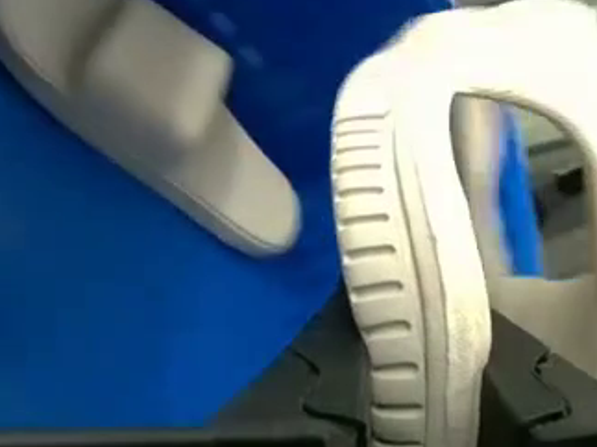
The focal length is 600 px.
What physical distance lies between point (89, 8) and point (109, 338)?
197 millimetres

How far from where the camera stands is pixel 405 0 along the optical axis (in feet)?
1.22

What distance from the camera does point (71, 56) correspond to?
35.2 centimetres

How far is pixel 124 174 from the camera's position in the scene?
14.85 inches

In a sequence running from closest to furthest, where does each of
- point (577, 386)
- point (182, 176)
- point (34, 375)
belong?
point (577, 386), point (34, 375), point (182, 176)

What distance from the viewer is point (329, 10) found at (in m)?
0.39

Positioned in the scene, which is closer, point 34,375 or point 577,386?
point 577,386

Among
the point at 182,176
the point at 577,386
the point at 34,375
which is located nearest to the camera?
the point at 577,386

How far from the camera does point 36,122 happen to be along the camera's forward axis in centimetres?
33.4

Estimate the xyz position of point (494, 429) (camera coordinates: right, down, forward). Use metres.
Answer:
(0.023, 0.024, 0.069)

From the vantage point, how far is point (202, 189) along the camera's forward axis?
1.348ft

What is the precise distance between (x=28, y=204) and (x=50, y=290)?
1.80 inches

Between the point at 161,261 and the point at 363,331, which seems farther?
the point at 161,261

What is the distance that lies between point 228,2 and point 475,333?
1.185 feet

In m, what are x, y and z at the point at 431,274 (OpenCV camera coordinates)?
(0.017, 0.006, 0.076)

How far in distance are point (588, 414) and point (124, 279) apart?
0.32 metres

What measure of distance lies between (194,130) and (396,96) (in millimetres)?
293

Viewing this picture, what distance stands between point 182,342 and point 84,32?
0.640 ft

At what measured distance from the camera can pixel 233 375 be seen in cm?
40.7

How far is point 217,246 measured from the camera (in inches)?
16.88

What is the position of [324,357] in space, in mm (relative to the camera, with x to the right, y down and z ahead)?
(3, 16, 74)

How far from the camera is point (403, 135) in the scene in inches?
3.32

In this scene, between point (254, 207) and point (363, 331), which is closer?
point (363, 331)
